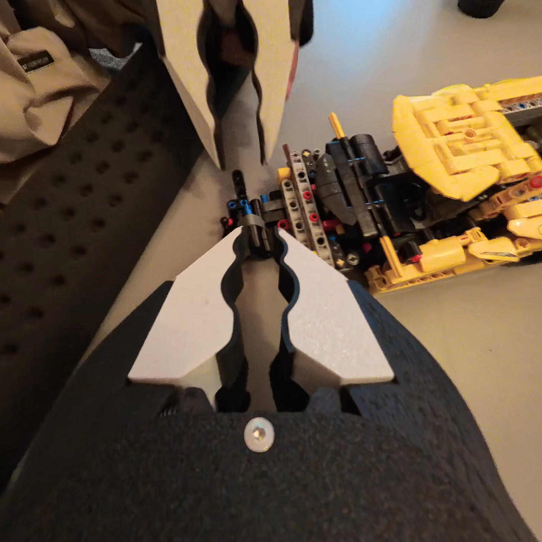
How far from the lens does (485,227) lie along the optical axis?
16.2 cm

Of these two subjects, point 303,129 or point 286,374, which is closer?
point 286,374

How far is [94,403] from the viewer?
2.32 inches

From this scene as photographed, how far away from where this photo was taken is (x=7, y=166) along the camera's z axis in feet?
0.701

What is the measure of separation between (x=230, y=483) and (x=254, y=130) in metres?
0.239

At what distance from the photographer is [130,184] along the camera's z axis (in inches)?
7.00

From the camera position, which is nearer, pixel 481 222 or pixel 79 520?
pixel 79 520

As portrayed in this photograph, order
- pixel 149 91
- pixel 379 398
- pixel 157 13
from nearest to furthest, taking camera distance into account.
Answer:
pixel 379 398
pixel 157 13
pixel 149 91

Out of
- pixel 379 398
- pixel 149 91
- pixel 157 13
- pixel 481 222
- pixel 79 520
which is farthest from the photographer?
pixel 149 91

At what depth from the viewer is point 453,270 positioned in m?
0.170

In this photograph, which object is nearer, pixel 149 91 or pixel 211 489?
pixel 211 489

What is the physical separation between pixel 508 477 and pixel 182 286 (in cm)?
19.9

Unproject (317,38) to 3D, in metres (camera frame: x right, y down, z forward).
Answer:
(0.049, -0.248, 0.262)

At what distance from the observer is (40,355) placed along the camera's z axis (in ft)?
0.475

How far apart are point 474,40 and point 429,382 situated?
1.242ft

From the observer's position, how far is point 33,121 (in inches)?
8.05

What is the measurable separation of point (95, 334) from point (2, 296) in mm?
56

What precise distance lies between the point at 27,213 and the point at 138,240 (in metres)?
0.075

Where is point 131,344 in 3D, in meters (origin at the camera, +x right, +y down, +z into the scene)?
(-0.039, 0.020, 0.072)

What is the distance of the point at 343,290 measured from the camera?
0.300ft

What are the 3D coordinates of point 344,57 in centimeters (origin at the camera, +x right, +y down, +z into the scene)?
(7.4, -21.8, 25.3)

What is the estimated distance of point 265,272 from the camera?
18.1cm

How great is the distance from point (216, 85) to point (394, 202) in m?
0.186
